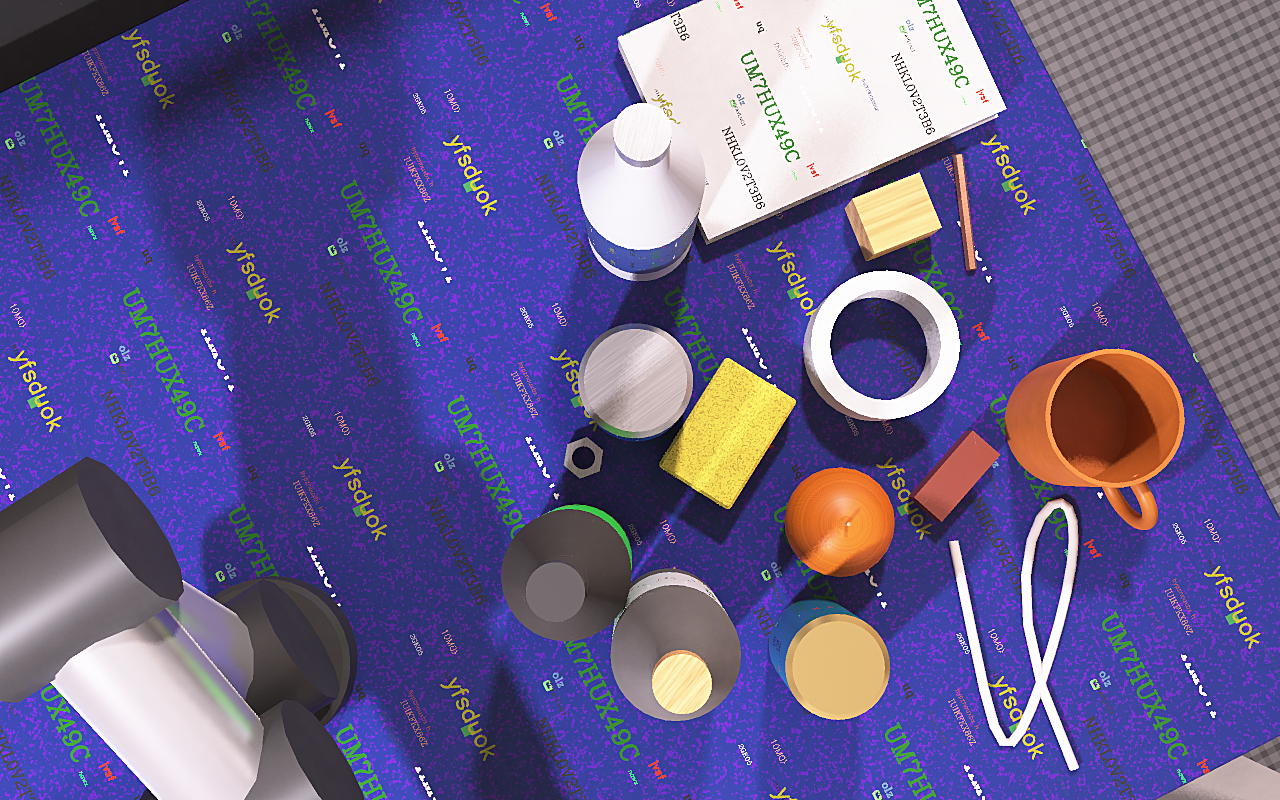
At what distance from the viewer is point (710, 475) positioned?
1.006 m

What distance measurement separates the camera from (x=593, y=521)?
0.851m

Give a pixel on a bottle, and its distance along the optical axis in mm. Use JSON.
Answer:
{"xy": [568, 572], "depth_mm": 740}

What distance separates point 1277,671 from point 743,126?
54.0cm

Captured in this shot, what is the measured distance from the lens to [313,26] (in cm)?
105.8

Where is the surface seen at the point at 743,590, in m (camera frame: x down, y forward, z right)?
(0.135, 1.040, 0.073)

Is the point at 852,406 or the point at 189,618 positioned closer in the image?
the point at 189,618

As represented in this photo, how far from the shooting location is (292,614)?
0.951 m

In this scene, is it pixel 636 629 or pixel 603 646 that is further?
pixel 603 646

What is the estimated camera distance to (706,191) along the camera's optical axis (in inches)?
40.50

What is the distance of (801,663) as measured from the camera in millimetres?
916

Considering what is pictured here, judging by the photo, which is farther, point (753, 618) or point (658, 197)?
point (753, 618)

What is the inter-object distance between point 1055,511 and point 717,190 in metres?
0.331

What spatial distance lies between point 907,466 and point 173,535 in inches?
20.64

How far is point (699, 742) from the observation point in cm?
103.4

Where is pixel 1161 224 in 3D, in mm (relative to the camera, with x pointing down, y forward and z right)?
(-211, 1765, 628)

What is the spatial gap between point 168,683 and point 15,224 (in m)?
0.437

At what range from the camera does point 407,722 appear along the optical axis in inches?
40.73
